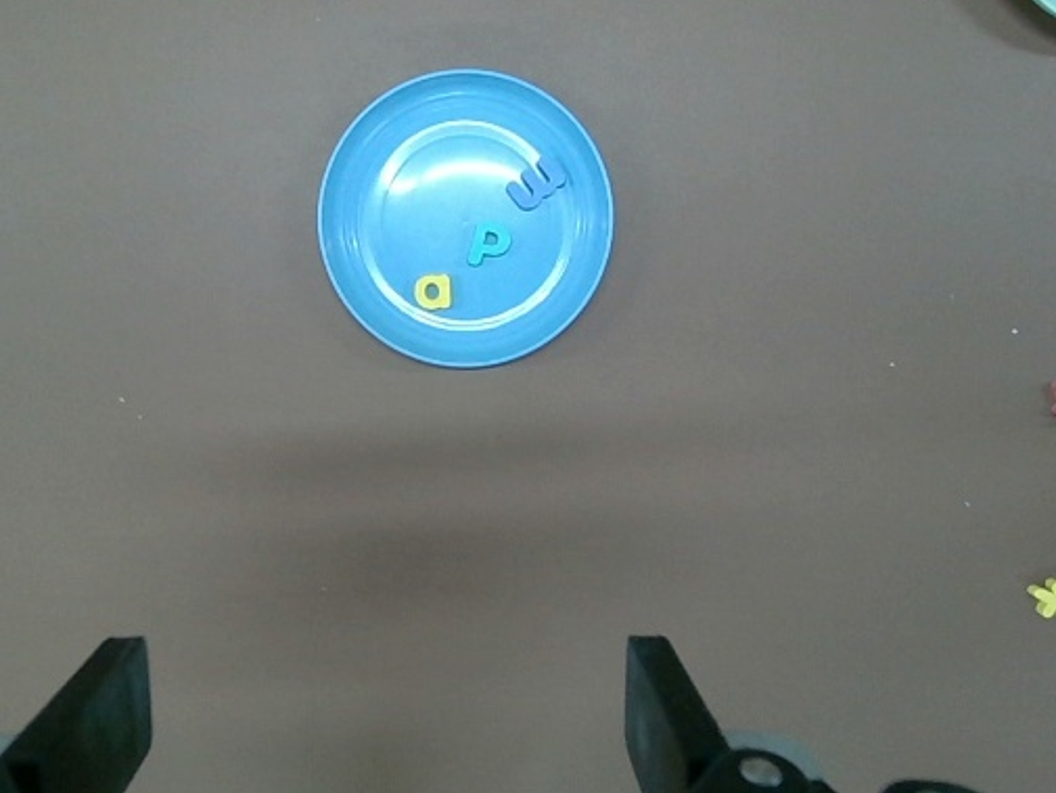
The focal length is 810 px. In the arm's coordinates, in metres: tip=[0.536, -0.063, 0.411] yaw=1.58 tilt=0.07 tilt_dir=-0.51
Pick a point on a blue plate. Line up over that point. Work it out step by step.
Blue plate: at (465, 197)
Where the gripper would land: (446, 353)
Error right in the image ≈ 0.014 m
Error up in the image ≈ 0.107 m
Image right, in the arm's axes = (cos(yaw), sin(yaw)) = (cos(1.58), sin(1.58)) = (-0.009, 1.000)
Image up, in the arm's axes = (-sin(yaw), cos(yaw)) = (-1.000, -0.009)
Move = error right × image right + error up × image up = 0.014 × (-0.009, 1.000) + 0.107 × (-1.000, -0.009) = (-0.107, 0.013) m
Target = tip + move = (0.536, -0.063) + (-0.107, 0.013) = (0.429, -0.050) m
Length of the move = √((-0.107)² + 0.013²) = 0.108 m
Lined up before moving (within 0.02 m)? 0.108 ≥ 0.02, so no
